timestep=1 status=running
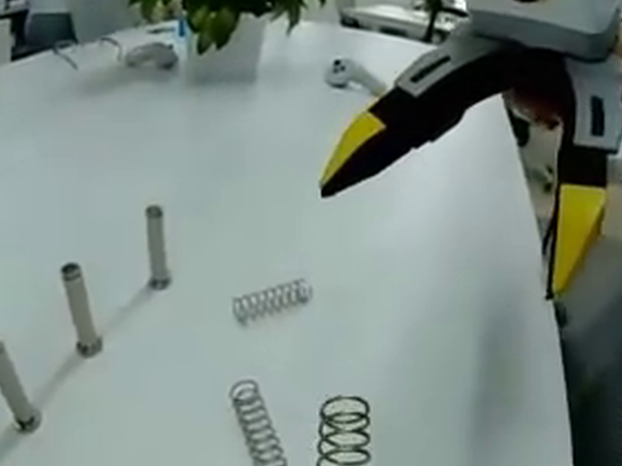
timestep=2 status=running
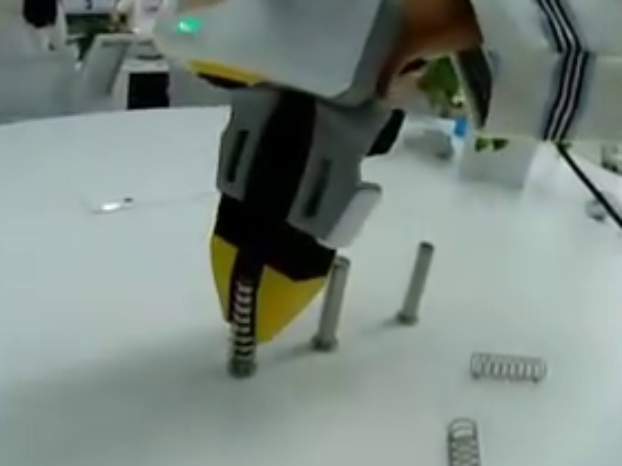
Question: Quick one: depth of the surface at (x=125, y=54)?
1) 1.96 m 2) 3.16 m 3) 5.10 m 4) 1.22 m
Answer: 1

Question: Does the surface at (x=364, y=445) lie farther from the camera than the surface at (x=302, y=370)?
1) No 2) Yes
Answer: 1

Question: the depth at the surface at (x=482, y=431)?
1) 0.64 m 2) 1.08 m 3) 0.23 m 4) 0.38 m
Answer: 3

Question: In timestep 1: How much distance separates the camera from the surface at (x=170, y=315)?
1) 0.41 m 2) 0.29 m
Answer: 2

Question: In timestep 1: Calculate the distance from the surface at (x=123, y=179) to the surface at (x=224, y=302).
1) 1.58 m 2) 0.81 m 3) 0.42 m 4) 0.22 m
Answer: 4

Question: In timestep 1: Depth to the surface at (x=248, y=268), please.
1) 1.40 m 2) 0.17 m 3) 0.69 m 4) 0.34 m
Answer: 4

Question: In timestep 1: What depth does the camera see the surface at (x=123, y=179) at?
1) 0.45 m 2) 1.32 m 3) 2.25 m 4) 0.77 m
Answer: 1

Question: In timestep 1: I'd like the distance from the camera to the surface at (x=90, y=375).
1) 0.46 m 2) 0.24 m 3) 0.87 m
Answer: 2

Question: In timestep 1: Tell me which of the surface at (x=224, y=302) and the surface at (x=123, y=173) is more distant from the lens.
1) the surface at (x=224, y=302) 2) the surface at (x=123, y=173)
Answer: 2

